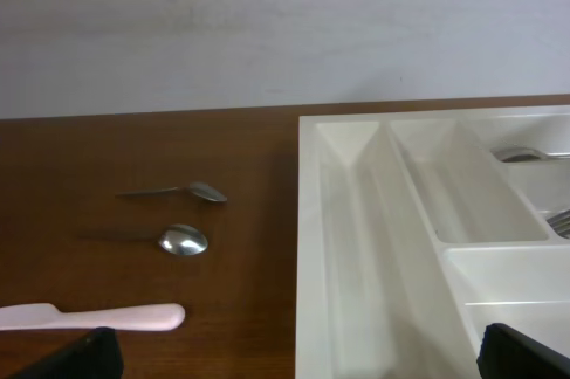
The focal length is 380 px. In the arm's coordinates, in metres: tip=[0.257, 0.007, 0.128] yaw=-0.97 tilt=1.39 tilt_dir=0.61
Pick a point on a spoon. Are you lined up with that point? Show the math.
Spoon: at (199, 187)
Where the gripper would land if lowered straight down: below the picture
Error right in the picture ≈ -0.113 m
Error up in the picture ≈ 0.267 m
Picture right, in the arm's axes = (cos(yaw), sin(yaw)) = (cos(-0.97), sin(-0.97)) = (0.565, -0.825)
Picture up, in the arm's axes = (-sin(yaw), cos(yaw)) = (0.825, 0.565)
Move = error right · picture right + error up · picture up = -0.113 · (0.565, -0.825) + 0.267 · (0.825, 0.565) = (0.156, 0.244) m
New position = tip + move = (0.257, 0.007) + (0.156, 0.244) = (0.413, 0.251) m
Length of the move = √(0.156² + 0.244²) = 0.290 m
Lined up (within 0.02 m)? 0.290 ≥ 0.02, so no
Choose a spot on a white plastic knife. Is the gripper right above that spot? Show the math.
White plastic knife: at (27, 316)
Where the gripper would land if lowered straight down: below the picture
Error right in the picture ≈ -0.211 m
Error up in the picture ≈ 0.119 m
Picture right, in the arm's axes = (cos(yaw), sin(yaw)) = (cos(-0.97), sin(-0.97)) = (0.565, -0.825)
Picture up, in the arm's axes = (-sin(yaw), cos(yaw)) = (0.825, 0.565)
Move = error right · picture right + error up · picture up = -0.211 · (0.565, -0.825) + 0.119 · (0.825, 0.565) = (-0.021, 0.241) m
New position = tip + move = (0.257, 0.007) + (-0.021, 0.241) = (0.236, 0.248) m
Length of the move = √((-0.021)² + 0.241²) = 0.242 m
Lined up (within 0.02 m)? 0.242 ≥ 0.02, so no
